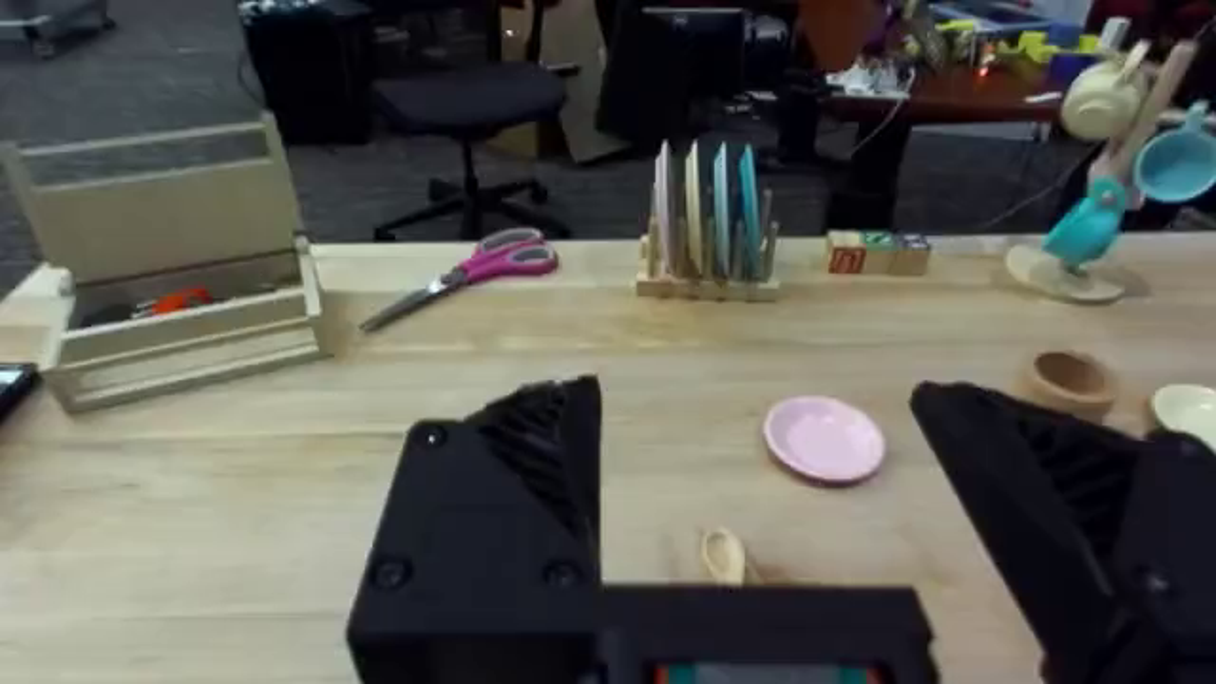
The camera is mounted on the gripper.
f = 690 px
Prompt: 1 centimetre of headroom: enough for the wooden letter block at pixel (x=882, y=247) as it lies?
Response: no

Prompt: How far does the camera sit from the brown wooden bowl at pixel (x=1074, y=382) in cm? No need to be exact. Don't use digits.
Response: forty-seven centimetres

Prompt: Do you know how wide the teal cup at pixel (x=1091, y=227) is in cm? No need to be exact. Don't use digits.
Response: four centimetres

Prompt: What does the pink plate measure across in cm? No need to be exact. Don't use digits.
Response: eight centimetres

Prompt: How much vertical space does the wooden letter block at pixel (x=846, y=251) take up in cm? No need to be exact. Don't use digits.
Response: three centimetres

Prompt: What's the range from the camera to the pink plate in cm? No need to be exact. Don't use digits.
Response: forty-seven centimetres

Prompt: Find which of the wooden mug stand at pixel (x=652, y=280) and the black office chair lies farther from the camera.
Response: the black office chair

